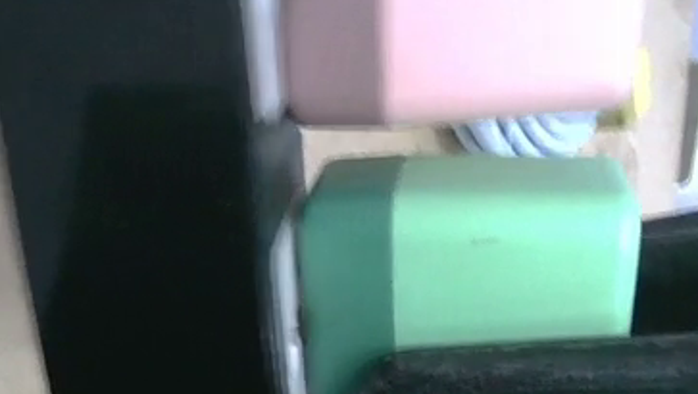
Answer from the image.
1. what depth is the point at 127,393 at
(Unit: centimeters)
10.0 centimeters
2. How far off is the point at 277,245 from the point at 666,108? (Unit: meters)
0.629 meters
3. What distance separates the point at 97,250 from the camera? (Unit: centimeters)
9.5 centimeters
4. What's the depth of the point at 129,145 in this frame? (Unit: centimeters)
9.2 centimeters
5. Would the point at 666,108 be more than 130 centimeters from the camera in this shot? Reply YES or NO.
NO
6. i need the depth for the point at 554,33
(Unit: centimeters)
11.3 centimeters
